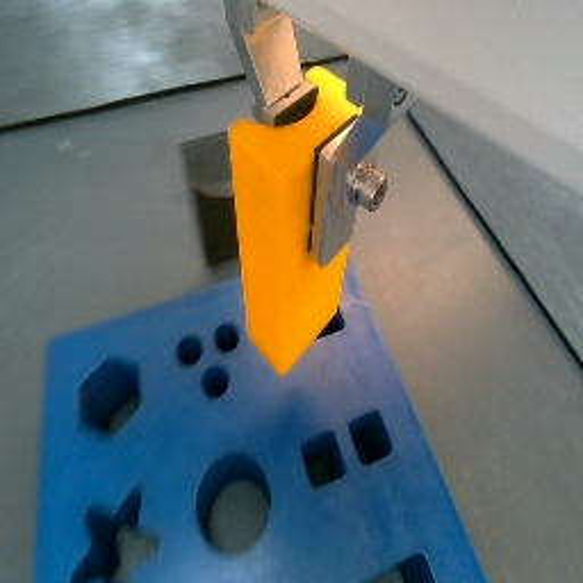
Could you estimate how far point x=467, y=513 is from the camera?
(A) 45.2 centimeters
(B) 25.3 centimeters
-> B
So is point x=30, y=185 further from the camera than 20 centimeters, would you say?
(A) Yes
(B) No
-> A
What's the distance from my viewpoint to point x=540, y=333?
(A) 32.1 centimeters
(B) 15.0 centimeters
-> A
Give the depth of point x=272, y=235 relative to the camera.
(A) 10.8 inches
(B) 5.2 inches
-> B
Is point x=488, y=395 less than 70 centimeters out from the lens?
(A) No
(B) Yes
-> B
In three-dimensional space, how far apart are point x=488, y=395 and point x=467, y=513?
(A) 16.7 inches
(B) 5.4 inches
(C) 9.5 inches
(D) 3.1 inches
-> D
